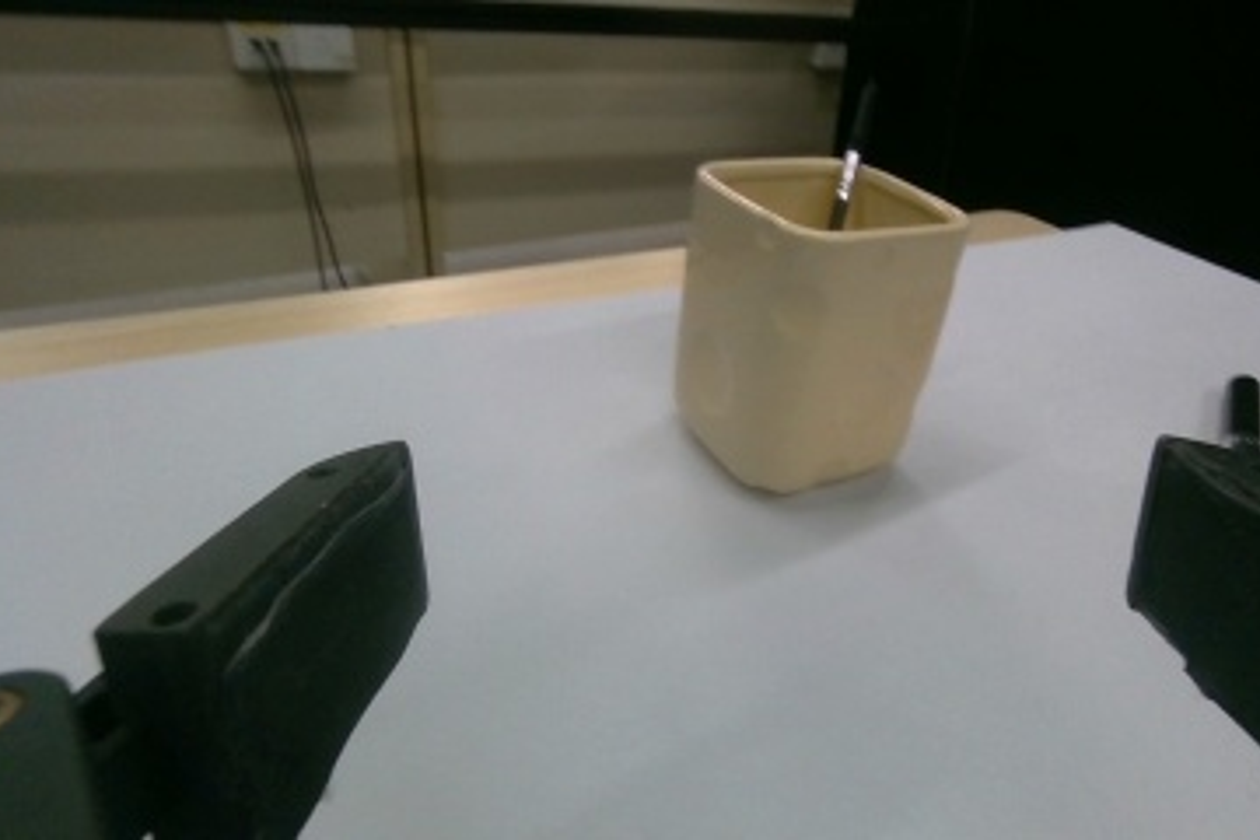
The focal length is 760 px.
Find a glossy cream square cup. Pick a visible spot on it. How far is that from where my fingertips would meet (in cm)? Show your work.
Where the fingertips would meet: at (769, 463), depth: about 11.2 cm
Glossy cream square cup: at (817, 302), depth: about 24.4 cm
Forward = object depth - fingertip depth = 24.4 - 11.2 = 13.2 cm
Right of the fingertips: about 2.8 cm
Down from the fingertips: about -4.4 cm
Distance = sqrt(forward^2 + right^2 + down^2) = sqrt(13.2^2 + 2.8^2 + (-4.4)^2) = 14.2 cm
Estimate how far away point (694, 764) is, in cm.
19.9
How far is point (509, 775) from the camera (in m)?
0.19
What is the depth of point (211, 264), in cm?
125.8
